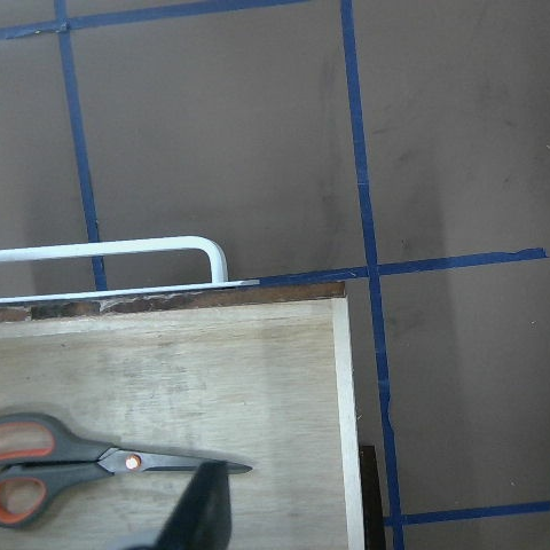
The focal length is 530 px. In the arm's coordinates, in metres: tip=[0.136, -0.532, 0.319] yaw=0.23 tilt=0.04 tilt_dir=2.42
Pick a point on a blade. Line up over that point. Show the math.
Blade: pixel (119, 461)
Where the gripper would land: (369, 317)
Offset right in the picture ~ -0.172 m
Offset up in the picture ~ -0.077 m
Picture right, in the arm's axes = (cos(yaw), sin(yaw)) = (cos(0.23), sin(0.23)) = (0.974, 0.228)
Picture up, in the arm's axes = (-sin(yaw), cos(yaw)) = (-0.228, 0.974)
Move = offset right * picture right + offset up * picture up = -0.172 * (0.974, 0.228) + (-0.077) * (-0.228, 0.974) = (-0.150, -0.114) m
Goal = tip + move = (0.136, -0.532) + (-0.150, -0.114) = (-0.014, -0.646) m
Length of the move = sqrt((-0.150)**2 + (-0.114)**2) = 0.188 m
Lined up before moving (within 0.02 m)? 0.188 >= 0.02, so no
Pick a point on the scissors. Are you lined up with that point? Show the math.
Scissors: pixel (45, 458)
Where the gripper would land: (369, 317)
Offset right in the picture ~ -0.221 m
Offset up in the picture ~ -0.074 m
Picture right, in the arm's axes = (cos(yaw), sin(yaw)) = (cos(0.23), sin(0.23)) = (0.974, 0.228)
Picture up, in the arm's axes = (-sin(yaw), cos(yaw)) = (-0.228, 0.974)
Move = offset right * picture right + offset up * picture up = -0.221 * (0.974, 0.228) + (-0.074) * (-0.228, 0.974) = (-0.198, -0.122) m
Goal = tip + move = (0.136, -0.532) + (-0.198, -0.122) = (-0.062, -0.654) m
Length of the move = sqrt((-0.198)**2 + (-0.122)**2) = 0.233 m
Lined up (within 0.02 m)? 0.233 >= 0.02, so no
